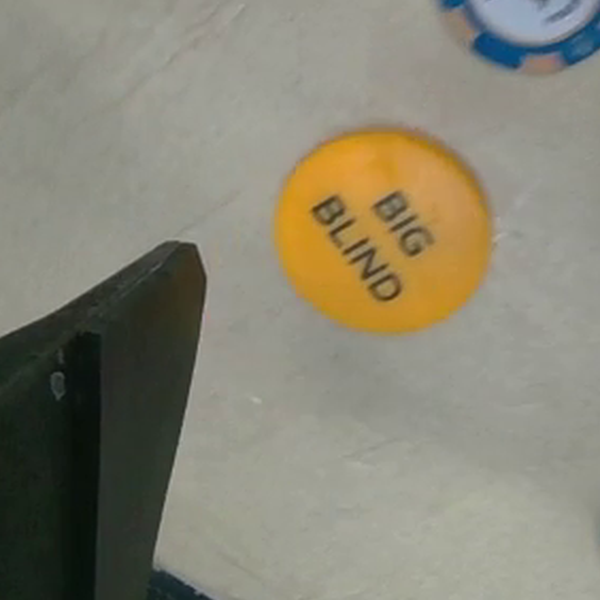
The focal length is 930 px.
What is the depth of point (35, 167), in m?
0.210
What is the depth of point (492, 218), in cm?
20.6
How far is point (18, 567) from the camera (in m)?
0.083
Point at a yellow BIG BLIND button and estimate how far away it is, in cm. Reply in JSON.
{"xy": [379, 207], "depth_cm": 20.2}
